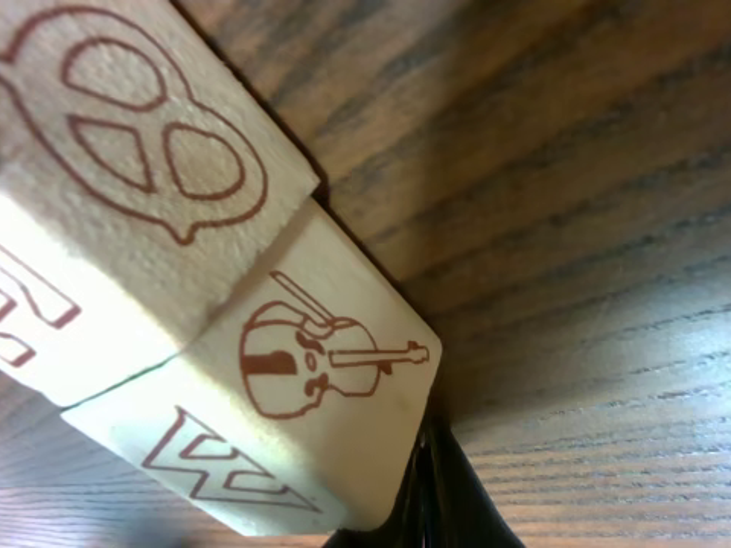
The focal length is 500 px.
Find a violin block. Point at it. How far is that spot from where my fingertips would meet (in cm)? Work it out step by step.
Where the fingertips would meet: pixel (419, 453), depth ≈ 9.5 cm
Violin block: pixel (267, 423), depth ≈ 5.0 cm
Forward = object depth - fingertip depth = 5.0 - 9.5 = -4.5 cm
Right of the fingertips ≈ -1.5 cm
Down from the fingertips ≈ -1.9 cm
Total distance = sqrt(forward^2 + right^2 + down^2) = sqrt((-4.5)^2 + (-1.5)^2 + (-1.9)^2) = 5.1 cm
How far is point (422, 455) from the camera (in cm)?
7.9
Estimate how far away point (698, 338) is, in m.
0.066
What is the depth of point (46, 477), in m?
0.178
